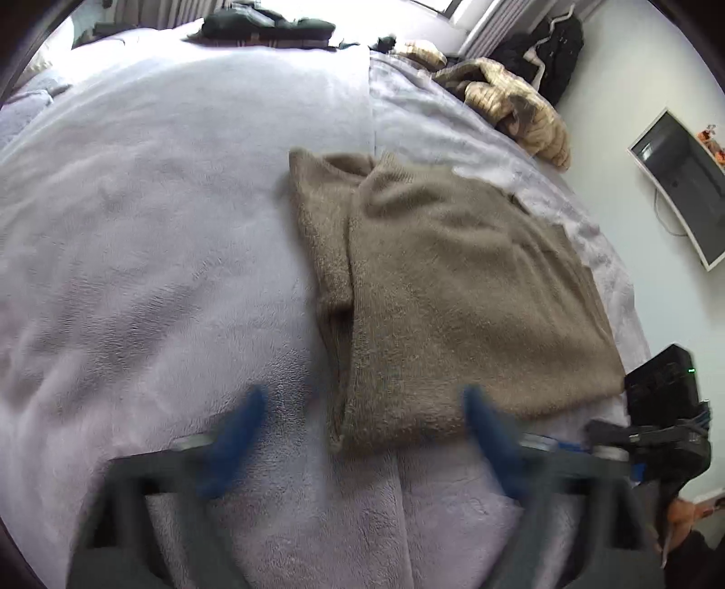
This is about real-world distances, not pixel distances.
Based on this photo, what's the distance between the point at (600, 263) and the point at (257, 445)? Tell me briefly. That's roughly 63.5 cm.
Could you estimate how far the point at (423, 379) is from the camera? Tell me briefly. The camera is 15.5 cm from the point at (423, 379).
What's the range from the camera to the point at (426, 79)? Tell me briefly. Its depth is about 50.5 cm.
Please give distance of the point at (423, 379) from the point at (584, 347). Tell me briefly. Just about 24.8 cm.
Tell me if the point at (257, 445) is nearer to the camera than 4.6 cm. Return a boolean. false
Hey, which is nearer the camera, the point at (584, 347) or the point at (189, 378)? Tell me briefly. Going with the point at (189, 378).
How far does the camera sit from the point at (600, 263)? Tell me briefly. Approximately 41.7 cm.
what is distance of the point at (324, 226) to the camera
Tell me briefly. Looks like 16.8 cm.
